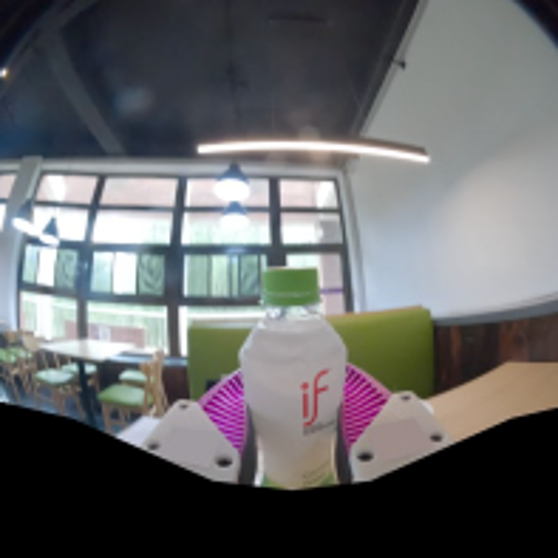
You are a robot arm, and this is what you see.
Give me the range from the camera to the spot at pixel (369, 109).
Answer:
Its depth is about 213.6 centimeters.
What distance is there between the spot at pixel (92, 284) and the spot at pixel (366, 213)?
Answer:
Best guess: 370.3 centimeters.
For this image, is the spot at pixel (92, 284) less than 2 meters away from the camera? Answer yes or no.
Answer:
No.
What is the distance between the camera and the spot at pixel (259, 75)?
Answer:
Looks like 207.4 centimeters.
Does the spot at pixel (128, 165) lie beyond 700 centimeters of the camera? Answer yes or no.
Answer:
No.
